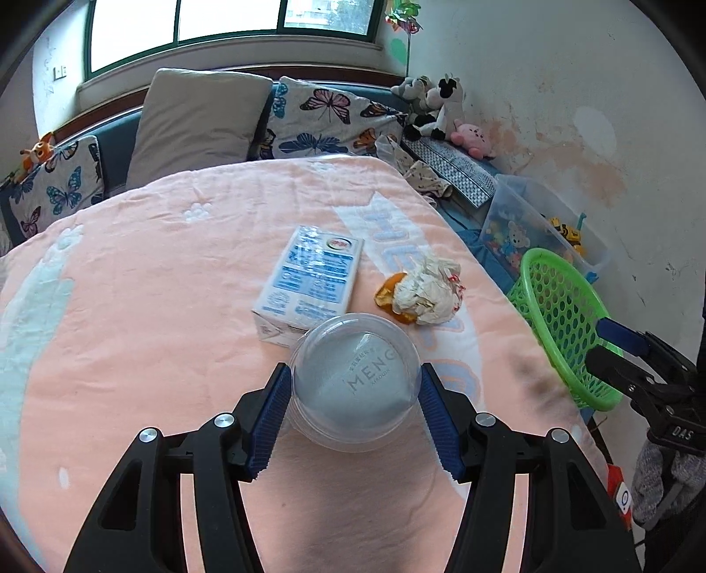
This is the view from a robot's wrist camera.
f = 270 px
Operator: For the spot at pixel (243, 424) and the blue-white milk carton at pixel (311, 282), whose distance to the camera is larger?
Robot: The blue-white milk carton at pixel (311, 282), it's more distant.
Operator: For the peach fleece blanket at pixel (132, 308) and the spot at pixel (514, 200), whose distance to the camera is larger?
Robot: The spot at pixel (514, 200), it's more distant.
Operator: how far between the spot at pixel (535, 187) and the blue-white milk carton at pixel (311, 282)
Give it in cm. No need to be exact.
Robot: Straight line: 106 cm.
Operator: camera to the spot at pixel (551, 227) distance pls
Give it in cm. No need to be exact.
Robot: It's about 57 cm away.
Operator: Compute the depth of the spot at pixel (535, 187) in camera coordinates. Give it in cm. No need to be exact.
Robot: That's 82 cm.
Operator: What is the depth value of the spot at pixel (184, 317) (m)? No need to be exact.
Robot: Roughly 0.21 m.
